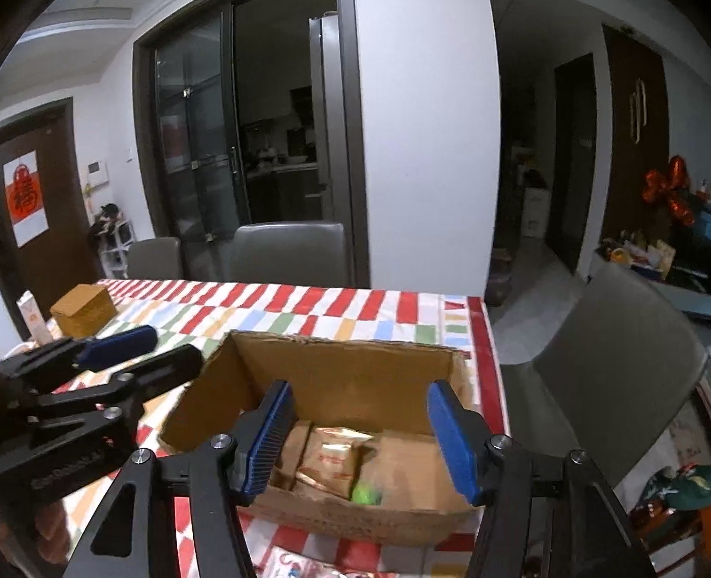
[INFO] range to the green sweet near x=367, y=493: 24.9 cm
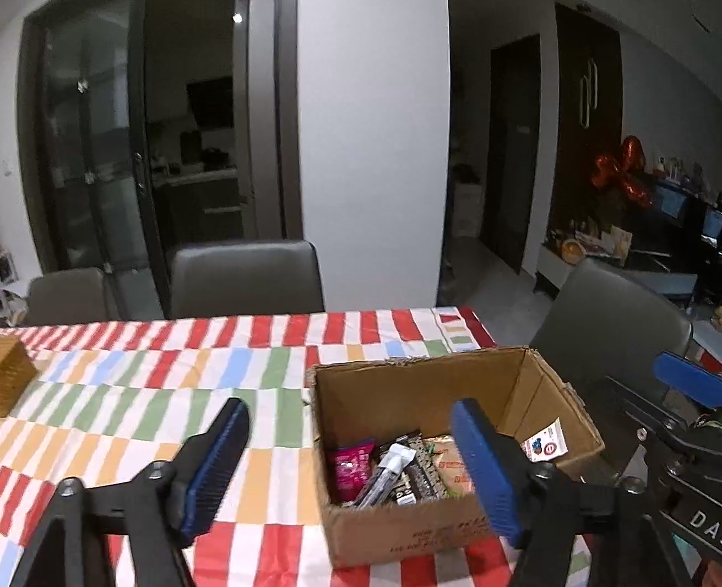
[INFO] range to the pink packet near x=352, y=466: 31.9 cm
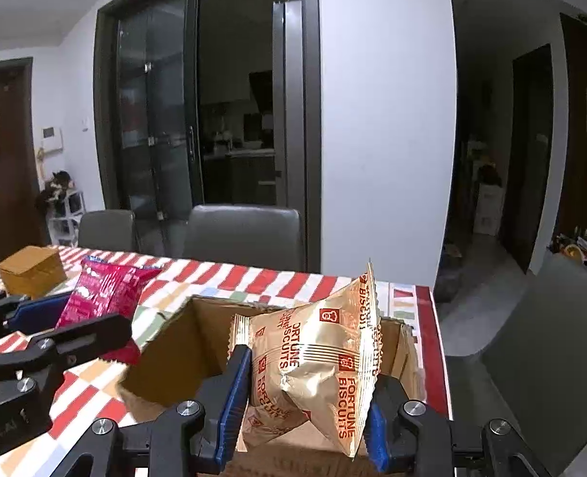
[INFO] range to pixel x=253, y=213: 83.1 cm
